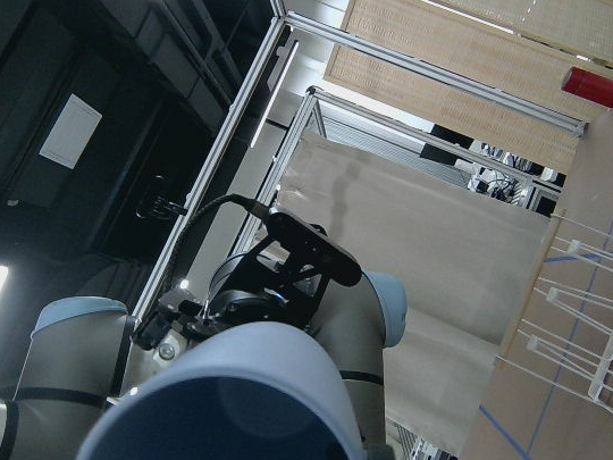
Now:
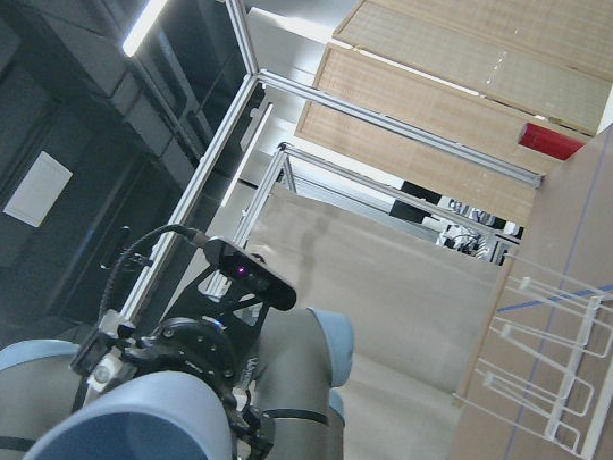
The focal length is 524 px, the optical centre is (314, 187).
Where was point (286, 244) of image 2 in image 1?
[318, 190]
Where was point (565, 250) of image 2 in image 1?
[611, 205]
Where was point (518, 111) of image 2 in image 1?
[560, 52]
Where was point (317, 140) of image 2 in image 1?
[347, 83]
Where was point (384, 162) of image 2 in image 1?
[417, 107]
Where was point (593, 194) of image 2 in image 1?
out of view
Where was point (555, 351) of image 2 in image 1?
[599, 312]
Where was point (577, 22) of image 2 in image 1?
out of view
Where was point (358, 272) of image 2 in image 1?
[389, 218]
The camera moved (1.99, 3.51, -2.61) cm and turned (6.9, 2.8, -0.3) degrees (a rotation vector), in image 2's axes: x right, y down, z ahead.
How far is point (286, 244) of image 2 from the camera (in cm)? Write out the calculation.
Match in image 1: (318, 190)
Lens distortion: small
With the camera's turn undone = (318, 190) rotated by (-6.9, -2.8, 0.3) degrees = (292, 253)
Disparity in y = 253 − 244 = 9 px, too small to triangulate
Estimated depth ≈ 207.1 cm
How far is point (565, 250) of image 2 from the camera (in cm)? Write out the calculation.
Match in image 1: (611, 205)
Lens distortion: small
With the camera's turn undone = (611, 205) rotated by (-6.9, -2.8, 0.3) degrees = (581, 269)
Disparity in y = 269 − 250 = 19 px
Pixels from centre = 269 − 187 = 82 px
Depth = (focal length × move down − pixels from centre × move ahead) / disparity = (524 × 3.51 − 82 × (-2.61)) / 19 = (1839.24 − (-214.02)) / 19 = 2053.26 / 19 = 108.1 cm
